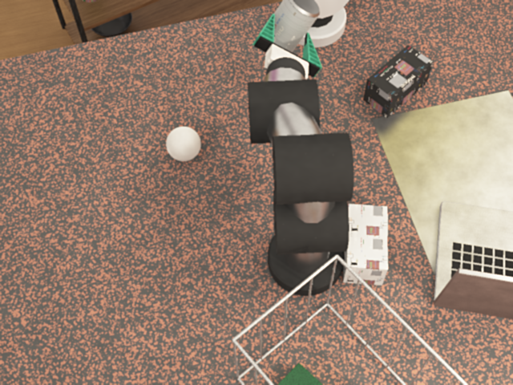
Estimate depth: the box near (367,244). About 1.24m.
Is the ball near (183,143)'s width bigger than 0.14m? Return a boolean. false
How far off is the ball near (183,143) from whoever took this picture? Looks like 1.37m.
